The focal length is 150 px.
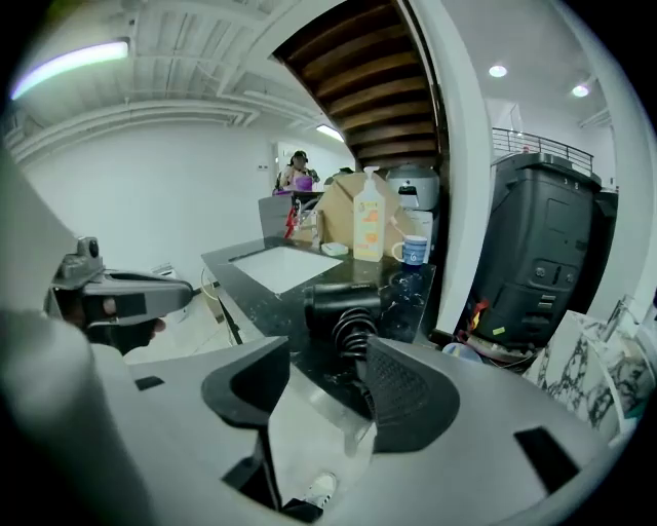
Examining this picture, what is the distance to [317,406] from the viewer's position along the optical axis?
0.178 m

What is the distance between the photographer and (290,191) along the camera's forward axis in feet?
3.329

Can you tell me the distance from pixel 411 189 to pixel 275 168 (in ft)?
8.103

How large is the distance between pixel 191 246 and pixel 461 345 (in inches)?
122.50

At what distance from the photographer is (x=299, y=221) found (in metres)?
0.911

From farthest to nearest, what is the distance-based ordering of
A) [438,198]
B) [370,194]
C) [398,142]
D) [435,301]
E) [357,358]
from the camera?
[398,142] → [438,198] → [435,301] → [370,194] → [357,358]

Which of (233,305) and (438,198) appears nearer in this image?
(233,305)

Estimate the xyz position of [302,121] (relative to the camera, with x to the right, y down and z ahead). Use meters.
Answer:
(-0.479, -2.650, 2.320)

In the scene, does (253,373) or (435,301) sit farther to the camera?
(435,301)

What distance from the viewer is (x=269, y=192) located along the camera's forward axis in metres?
2.628

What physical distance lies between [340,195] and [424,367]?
23.80 inches

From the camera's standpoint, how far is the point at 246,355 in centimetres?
7.0

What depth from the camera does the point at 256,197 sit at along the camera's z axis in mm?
2475

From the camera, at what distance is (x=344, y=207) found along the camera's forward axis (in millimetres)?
594

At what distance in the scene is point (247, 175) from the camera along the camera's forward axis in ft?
7.453

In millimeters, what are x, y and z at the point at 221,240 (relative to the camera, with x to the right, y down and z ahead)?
(-1711, -336, 2197)

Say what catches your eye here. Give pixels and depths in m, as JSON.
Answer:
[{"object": "dryer", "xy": [343, 305], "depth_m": 0.220}]

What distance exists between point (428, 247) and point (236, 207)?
268.8cm
